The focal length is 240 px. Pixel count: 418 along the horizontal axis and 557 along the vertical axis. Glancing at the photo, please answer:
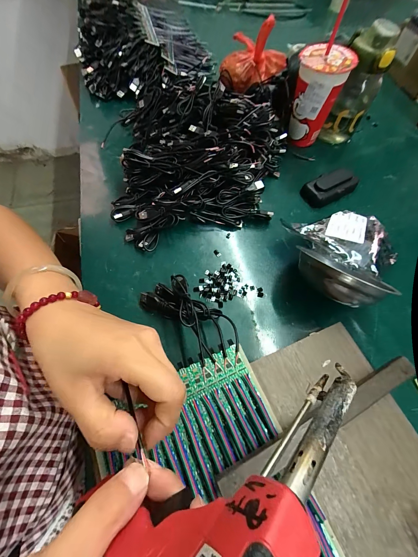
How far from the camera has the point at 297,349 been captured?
0.897ft

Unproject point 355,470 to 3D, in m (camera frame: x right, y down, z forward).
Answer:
(0.138, 0.182, 0.224)

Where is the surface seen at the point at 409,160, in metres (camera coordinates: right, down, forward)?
(0.427, -0.250, 0.505)

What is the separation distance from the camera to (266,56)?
532 mm

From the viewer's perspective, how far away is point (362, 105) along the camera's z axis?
46.3 cm

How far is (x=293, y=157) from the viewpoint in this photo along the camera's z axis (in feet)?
1.581

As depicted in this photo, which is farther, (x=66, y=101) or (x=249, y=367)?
(x=66, y=101)

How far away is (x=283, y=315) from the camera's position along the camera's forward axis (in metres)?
0.328

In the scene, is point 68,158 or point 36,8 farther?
point 68,158

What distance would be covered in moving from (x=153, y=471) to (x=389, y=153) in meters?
0.674

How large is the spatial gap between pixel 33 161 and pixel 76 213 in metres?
0.454

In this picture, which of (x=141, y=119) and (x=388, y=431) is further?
(x=141, y=119)

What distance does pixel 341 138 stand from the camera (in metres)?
0.507

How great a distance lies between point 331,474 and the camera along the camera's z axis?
0.222m

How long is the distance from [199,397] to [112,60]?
66.6 centimetres

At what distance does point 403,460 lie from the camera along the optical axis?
0.759 ft

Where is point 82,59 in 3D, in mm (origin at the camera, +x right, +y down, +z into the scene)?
(-281, -487, 528)

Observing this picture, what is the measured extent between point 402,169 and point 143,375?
63.0 centimetres

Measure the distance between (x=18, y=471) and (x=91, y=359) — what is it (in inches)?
5.32

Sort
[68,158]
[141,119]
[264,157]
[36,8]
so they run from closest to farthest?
[264,157]
[141,119]
[36,8]
[68,158]

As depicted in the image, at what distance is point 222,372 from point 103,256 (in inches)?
9.06

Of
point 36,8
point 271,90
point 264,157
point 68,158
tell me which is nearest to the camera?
point 264,157

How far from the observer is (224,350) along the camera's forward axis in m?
0.263
